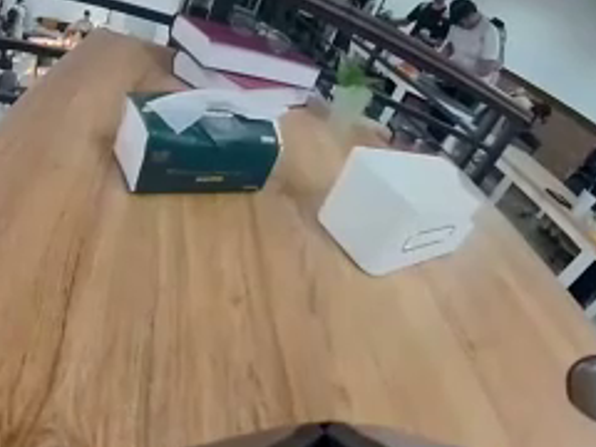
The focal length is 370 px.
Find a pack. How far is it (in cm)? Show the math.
Location: (197, 145)
Endpoints: (197, 90), (197, 192)
Size in the image = 192 - 90 = 102 px
Physical size: about 10.4 cm
Depth = focal length * physical size / size in the image = 370 * 10.4 / 102 = 37.7 cm
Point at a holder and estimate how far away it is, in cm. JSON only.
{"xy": [398, 209], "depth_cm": 38.7}
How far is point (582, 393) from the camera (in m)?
0.110
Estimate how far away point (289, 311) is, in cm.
33.0
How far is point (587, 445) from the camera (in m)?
0.369
